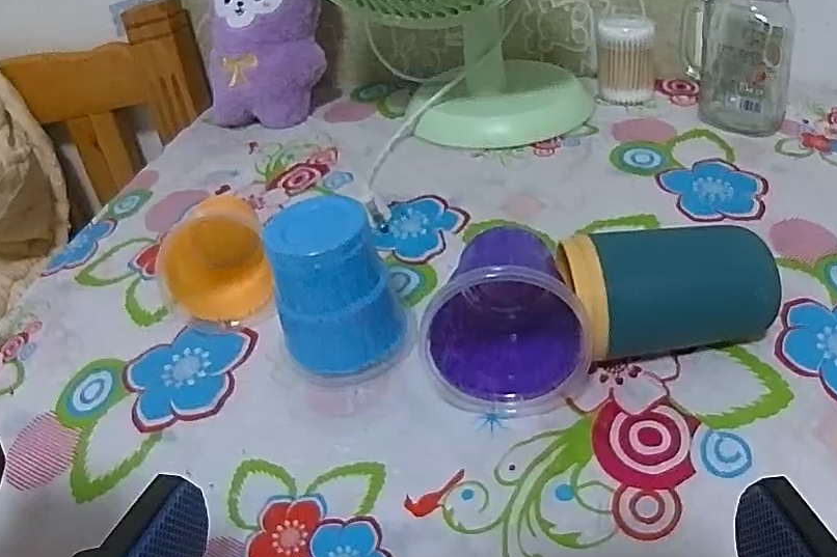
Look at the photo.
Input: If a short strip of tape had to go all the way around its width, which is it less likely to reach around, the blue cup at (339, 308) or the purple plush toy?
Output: The purple plush toy.
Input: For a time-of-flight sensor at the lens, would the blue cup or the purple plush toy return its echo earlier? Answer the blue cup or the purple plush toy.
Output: The blue cup.
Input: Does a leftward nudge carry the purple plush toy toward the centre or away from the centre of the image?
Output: Away from the centre.
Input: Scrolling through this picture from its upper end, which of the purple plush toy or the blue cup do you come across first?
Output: The purple plush toy.
